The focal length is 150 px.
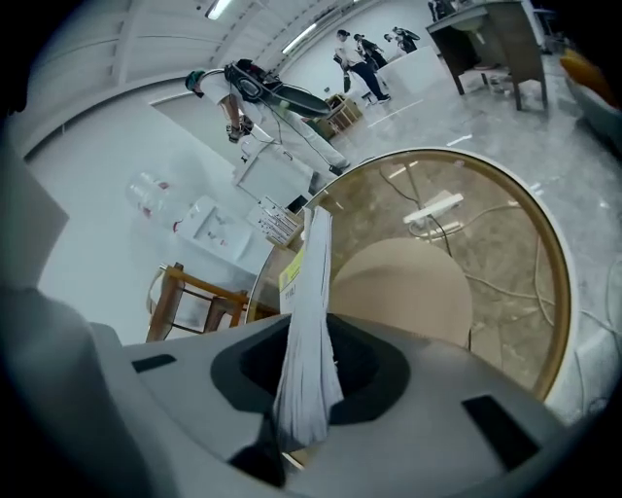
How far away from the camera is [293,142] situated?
108.9 centimetres

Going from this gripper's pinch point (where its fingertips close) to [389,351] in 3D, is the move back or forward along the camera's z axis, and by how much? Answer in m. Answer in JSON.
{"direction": "back", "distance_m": 0.047}

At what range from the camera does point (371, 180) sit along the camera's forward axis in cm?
34.8

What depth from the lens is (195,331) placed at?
0.71 meters

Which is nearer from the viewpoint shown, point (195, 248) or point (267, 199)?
point (267, 199)

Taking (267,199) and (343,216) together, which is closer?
(267,199)

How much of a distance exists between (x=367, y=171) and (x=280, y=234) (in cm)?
29.1

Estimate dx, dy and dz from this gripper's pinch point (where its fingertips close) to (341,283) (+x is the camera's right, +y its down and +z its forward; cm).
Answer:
(10.3, 8.4, 39.1)

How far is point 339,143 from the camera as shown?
2.32m

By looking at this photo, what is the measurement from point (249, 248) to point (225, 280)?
0.41 m

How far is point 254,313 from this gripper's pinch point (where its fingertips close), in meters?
0.35

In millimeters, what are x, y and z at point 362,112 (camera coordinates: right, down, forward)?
(1112, -3054, 2635)

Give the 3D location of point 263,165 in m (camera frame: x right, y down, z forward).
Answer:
(-0.472, -0.741, 1.255)

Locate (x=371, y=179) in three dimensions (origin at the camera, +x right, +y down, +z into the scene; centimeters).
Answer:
(14.9, -16.7, 34.7)

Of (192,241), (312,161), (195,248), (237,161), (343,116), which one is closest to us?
(192,241)

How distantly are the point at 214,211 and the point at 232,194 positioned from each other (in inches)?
26.17

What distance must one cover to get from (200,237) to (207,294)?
1.343ft

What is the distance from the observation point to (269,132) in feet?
3.35

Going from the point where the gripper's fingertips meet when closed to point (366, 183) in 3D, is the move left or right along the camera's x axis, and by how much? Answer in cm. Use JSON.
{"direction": "right", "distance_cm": 14.6}

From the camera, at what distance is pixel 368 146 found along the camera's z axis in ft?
4.87

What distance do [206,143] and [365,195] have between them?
6.939 feet

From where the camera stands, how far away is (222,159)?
4.528 ft

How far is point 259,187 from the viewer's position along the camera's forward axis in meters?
1.45

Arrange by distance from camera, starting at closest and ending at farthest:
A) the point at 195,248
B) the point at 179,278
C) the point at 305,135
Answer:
the point at 179,278, the point at 195,248, the point at 305,135

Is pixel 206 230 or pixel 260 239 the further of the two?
pixel 260 239

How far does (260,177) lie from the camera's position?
1.35 metres

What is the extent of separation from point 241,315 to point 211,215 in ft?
2.25
